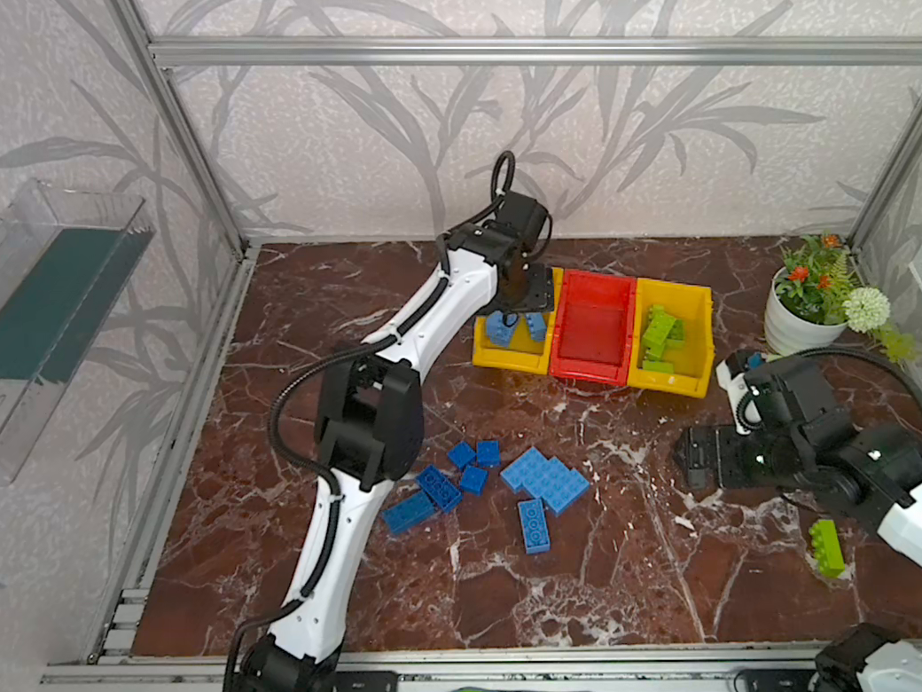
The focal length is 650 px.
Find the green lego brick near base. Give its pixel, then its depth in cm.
(825, 543), 84.6 cm
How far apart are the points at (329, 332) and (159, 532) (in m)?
0.38
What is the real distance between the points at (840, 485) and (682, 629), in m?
0.39
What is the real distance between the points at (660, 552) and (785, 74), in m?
0.74
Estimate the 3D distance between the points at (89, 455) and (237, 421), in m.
0.19
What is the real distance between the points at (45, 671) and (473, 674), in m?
0.51
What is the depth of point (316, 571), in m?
0.64
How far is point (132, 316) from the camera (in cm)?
96.6
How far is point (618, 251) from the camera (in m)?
1.22
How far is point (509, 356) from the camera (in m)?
1.03
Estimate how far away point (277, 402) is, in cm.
55.3
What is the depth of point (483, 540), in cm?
88.2
